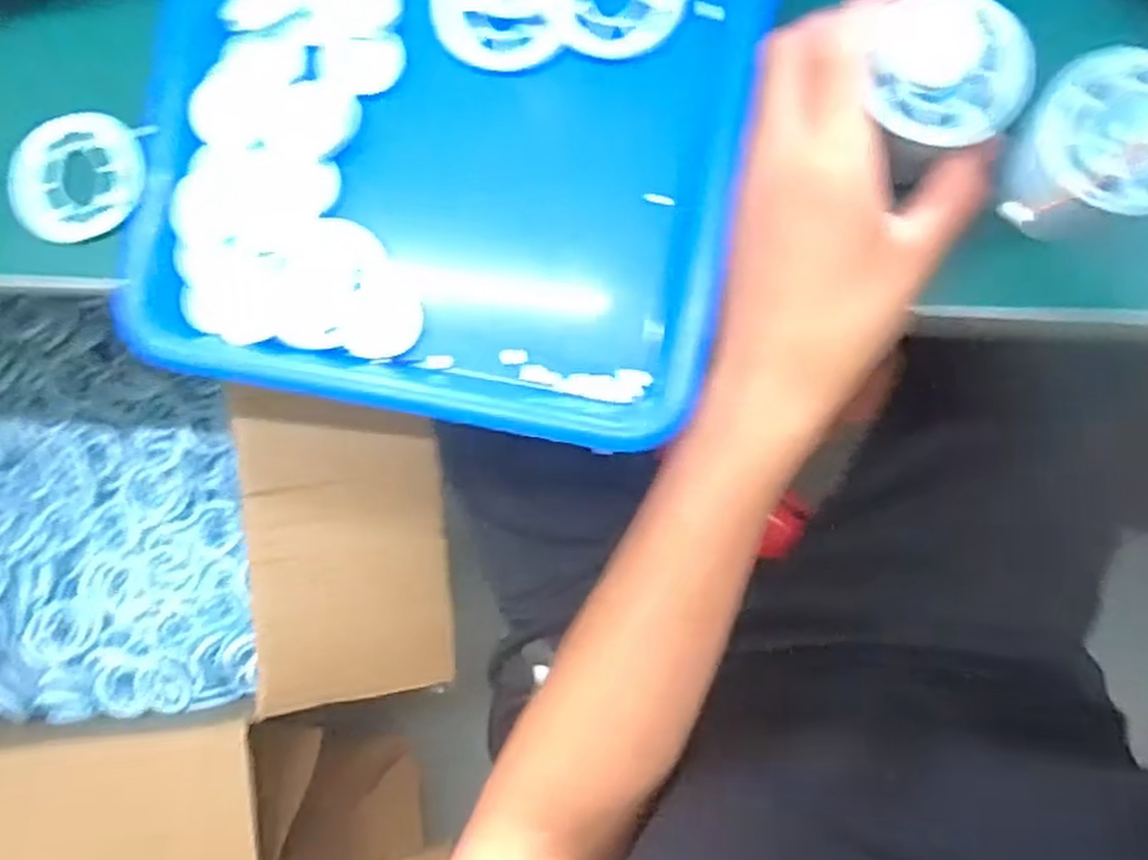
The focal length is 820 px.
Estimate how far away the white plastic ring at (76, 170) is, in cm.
38.6
